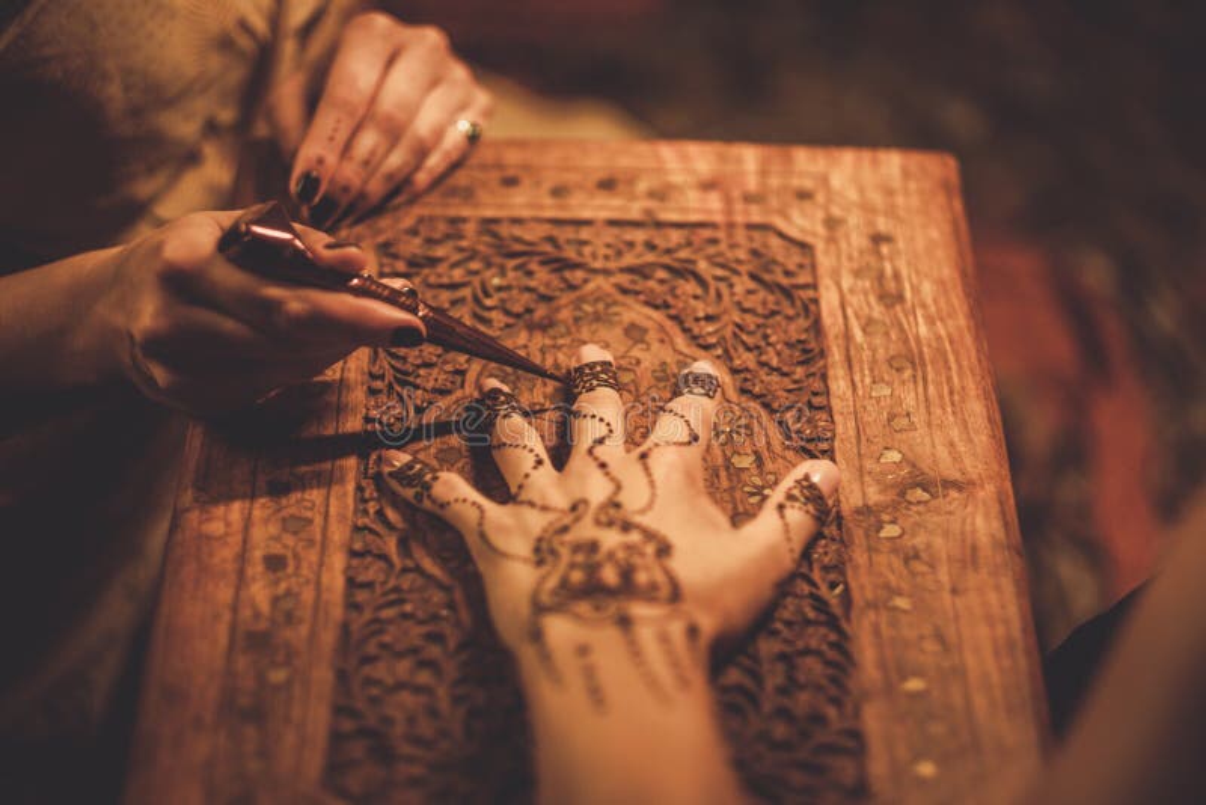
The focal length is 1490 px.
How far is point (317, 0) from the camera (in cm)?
76.6
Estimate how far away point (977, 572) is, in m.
0.585
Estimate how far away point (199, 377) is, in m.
0.572
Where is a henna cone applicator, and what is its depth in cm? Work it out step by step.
Position in the image: (297, 266)
Edges: (231, 226), (563, 380)
Apparent size = sqrt((563 - 231)^2 + (380 - 226)^2) = 366 px
Real size ≈ 13.5 cm
Distance from the camera = focal length * real size / apparent size = 1490 * 13.5 / 366 = 55.0 cm
